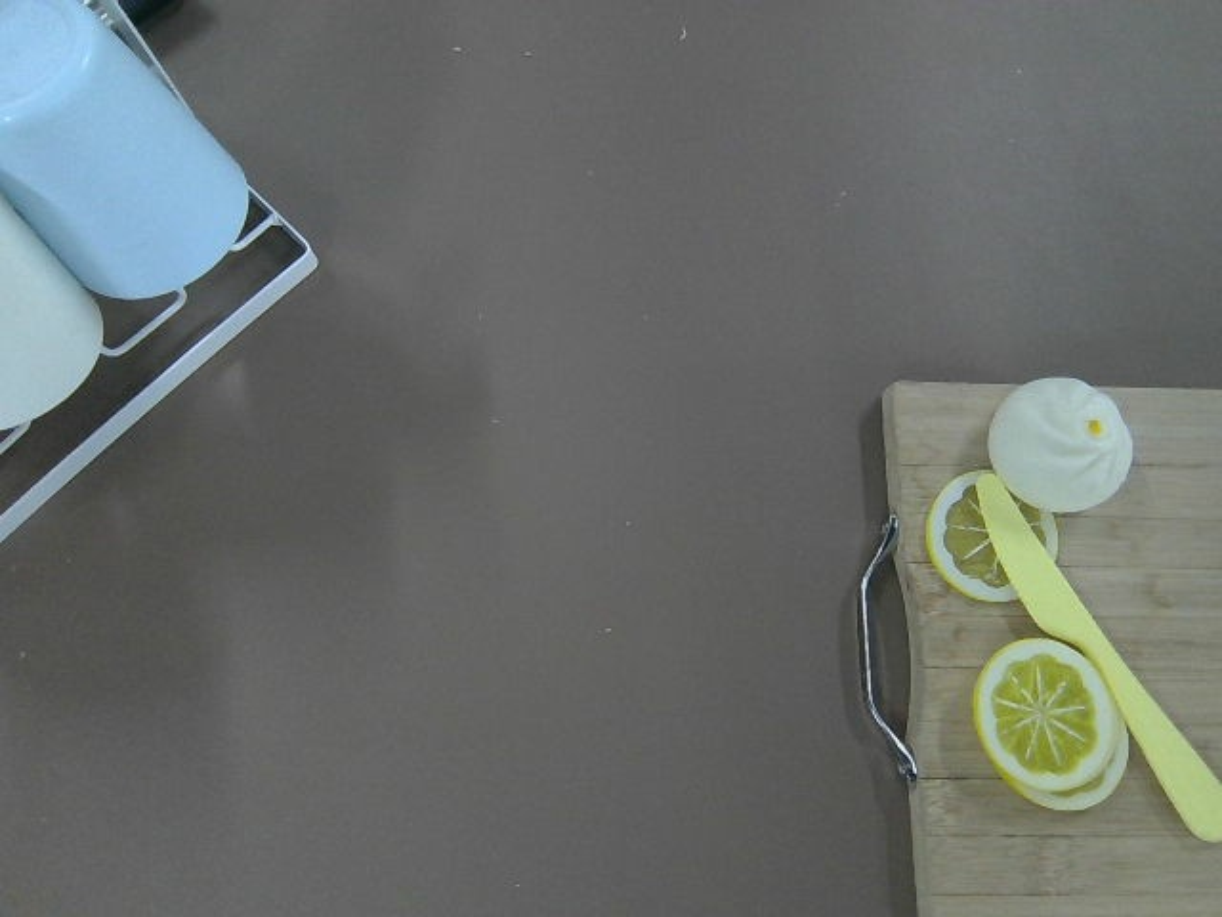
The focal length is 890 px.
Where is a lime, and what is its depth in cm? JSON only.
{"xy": [1045, 717], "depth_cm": 35.9}
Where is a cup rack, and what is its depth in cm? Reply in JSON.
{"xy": [159, 339], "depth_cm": 41.4}
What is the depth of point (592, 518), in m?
0.403
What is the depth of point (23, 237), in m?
0.298
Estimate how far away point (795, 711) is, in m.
0.385
